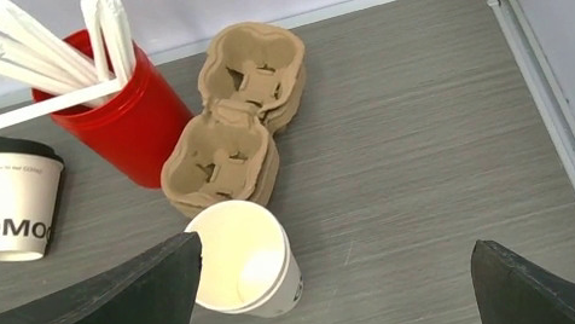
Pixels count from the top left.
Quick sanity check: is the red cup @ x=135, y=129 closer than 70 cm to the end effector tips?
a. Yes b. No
a
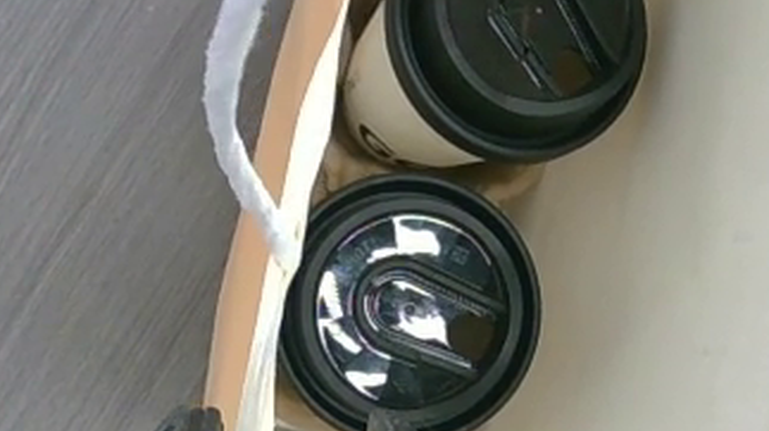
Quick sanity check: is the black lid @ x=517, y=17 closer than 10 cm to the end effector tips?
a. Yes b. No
b
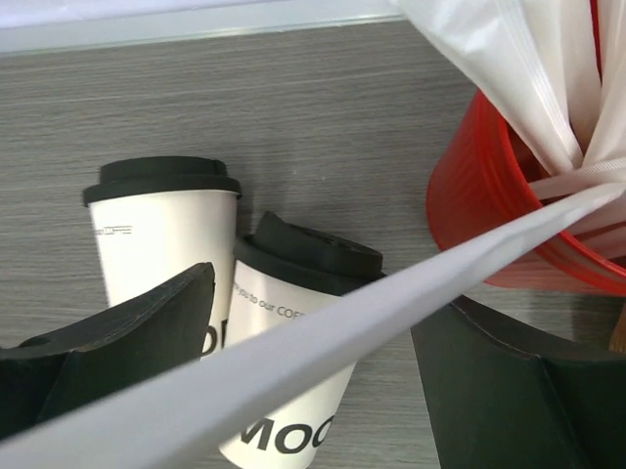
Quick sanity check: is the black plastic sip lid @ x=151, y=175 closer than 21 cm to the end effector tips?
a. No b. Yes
b
